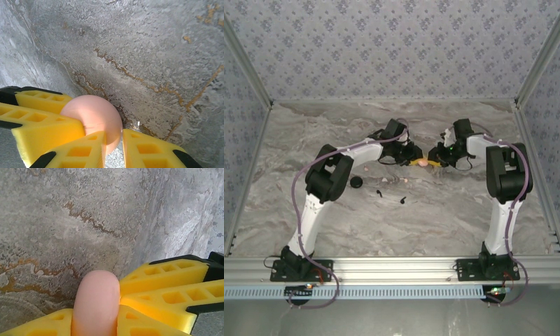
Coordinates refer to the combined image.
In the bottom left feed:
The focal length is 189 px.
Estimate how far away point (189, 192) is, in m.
0.228
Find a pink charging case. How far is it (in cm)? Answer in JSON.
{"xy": [96, 292], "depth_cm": 8.0}
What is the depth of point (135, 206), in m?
0.135
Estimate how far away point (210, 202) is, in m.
0.340
